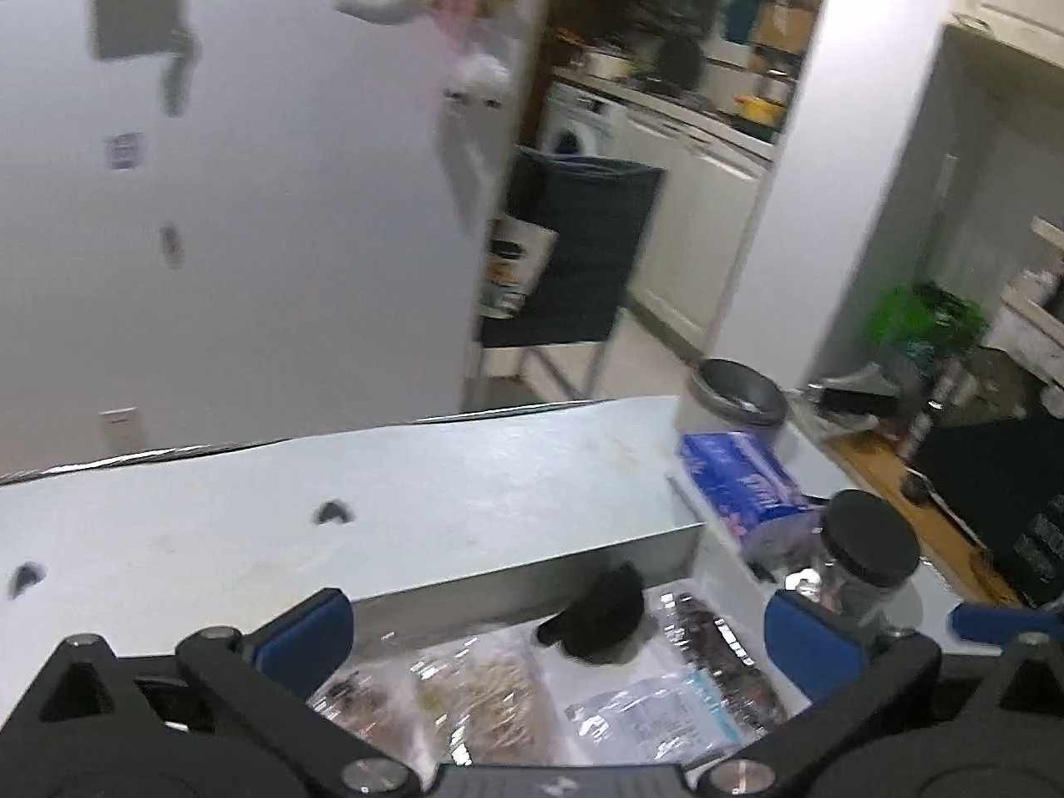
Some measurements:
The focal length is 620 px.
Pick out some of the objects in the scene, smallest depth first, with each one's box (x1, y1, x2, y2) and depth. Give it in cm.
- clear plastic bag: [309, 665, 414, 763], 32.5 cm
- clear plastic bag: [412, 633, 552, 765], 34.1 cm
- white open box: [338, 526, 808, 765], 36.7 cm
- clear plastic bag: [567, 670, 742, 769], 37.5 cm
- black plush object: [536, 562, 645, 659], 39.4 cm
- clear plastic bag: [654, 591, 788, 740], 41.1 cm
- clear jar with black lid: [785, 490, 920, 624], 43.7 cm
- blue tissue pack: [679, 432, 819, 562], 48.4 cm
- dark fabric chair: [476, 148, 665, 398], 126.1 cm
- white kitchen cabinet: [611, 111, 768, 349], 210.7 cm
- white washing machine: [540, 83, 625, 156], 263.1 cm

